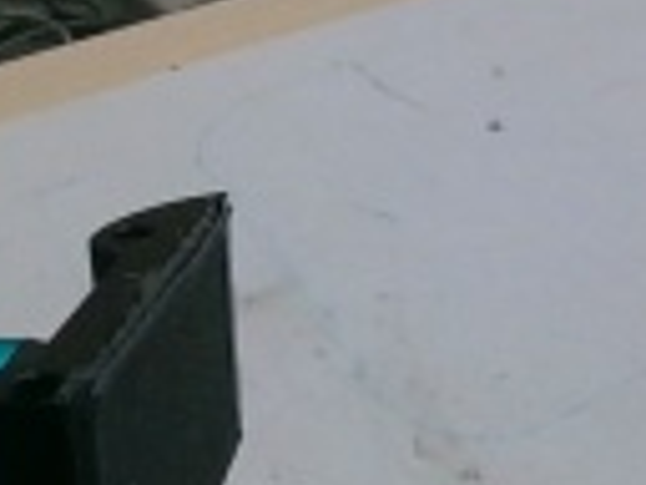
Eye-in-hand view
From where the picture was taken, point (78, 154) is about 38 cm away.
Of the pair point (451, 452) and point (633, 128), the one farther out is point (633, 128).
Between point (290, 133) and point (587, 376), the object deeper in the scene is point (290, 133).
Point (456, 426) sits 27 cm from the camera.
